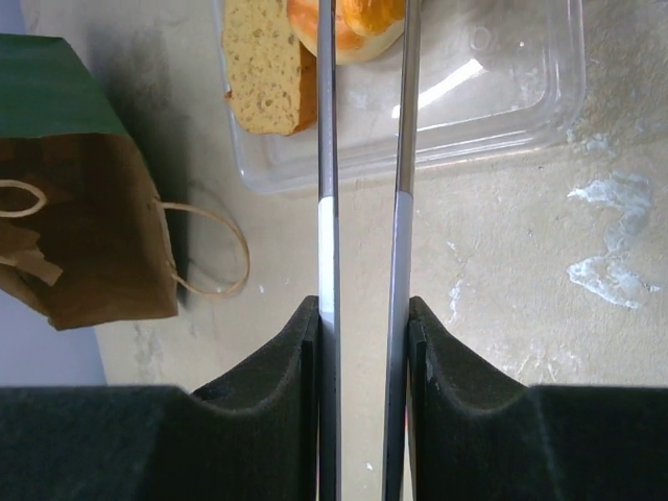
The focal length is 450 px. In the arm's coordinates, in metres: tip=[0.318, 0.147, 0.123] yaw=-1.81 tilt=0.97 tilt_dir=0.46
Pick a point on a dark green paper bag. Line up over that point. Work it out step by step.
Dark green paper bag: pixel (22, 127)
Spot straight below the gripper: (515, 253)
Offset right in the picture ~ -0.319 m
Offset up in the picture ~ 0.070 m
Picture right, in the arm's axes = (cos(yaw), sin(yaw)) = (cos(-1.81), sin(-1.81)) = (-0.237, -0.972)
Picture up, in the arm's axes = (-sin(yaw), cos(yaw)) = (0.972, -0.237)
Move = offset right * picture right + offset up * picture up = -0.319 * (-0.237, -0.972) + 0.070 * (0.972, -0.237) = (0.144, 0.293) m
New position = tip + move = (0.318, 0.147) + (0.144, 0.293) = (0.462, 0.440) m
Length of the move = sqrt(0.144**2 + 0.293**2) = 0.326 m
Lined up to begin with (within 0.02 m)? 0.326 >= 0.02, so no
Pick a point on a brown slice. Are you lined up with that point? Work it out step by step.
Brown slice: pixel (271, 65)
Spot straight below the gripper: (515, 253)
Offset right in the picture ~ -0.151 m
Offset up in the picture ~ 0.104 m
Picture right, in the arm's axes = (cos(yaw), sin(yaw)) = (cos(-1.81), sin(-1.81)) = (-0.237, -0.972)
Picture up, in the arm's axes = (-sin(yaw), cos(yaw)) = (0.972, -0.237)
Move = offset right * picture right + offset up * picture up = -0.151 * (-0.237, -0.972) + 0.104 * (0.972, -0.237) = (0.137, 0.122) m
New position = tip + move = (0.318, 0.147) + (0.137, 0.122) = (0.455, 0.269) m
Length of the move = sqrt(0.137**2 + 0.122**2) = 0.183 m
Lined up (within 0.02 m)? 0.183 >= 0.02, so no
